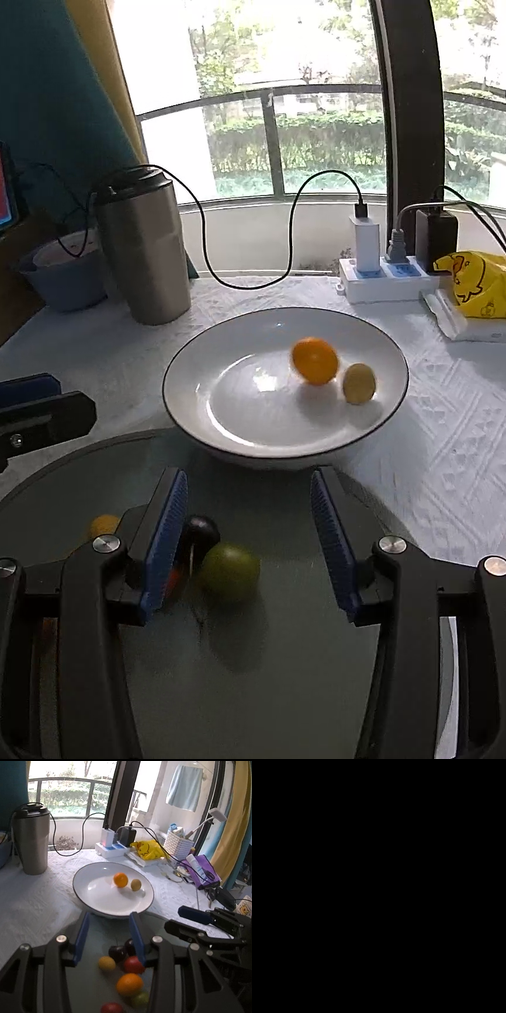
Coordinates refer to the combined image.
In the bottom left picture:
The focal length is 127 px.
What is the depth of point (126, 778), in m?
0.350
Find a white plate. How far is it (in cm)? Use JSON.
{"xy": [88, 876], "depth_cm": 29.8}
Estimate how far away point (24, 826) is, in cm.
19.8
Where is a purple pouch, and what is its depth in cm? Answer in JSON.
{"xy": [205, 863], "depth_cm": 46.0}
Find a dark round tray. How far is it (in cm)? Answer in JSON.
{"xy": [104, 928], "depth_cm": 21.4}
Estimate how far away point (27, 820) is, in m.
0.192
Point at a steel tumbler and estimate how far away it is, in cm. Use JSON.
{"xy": [31, 841], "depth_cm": 22.6}
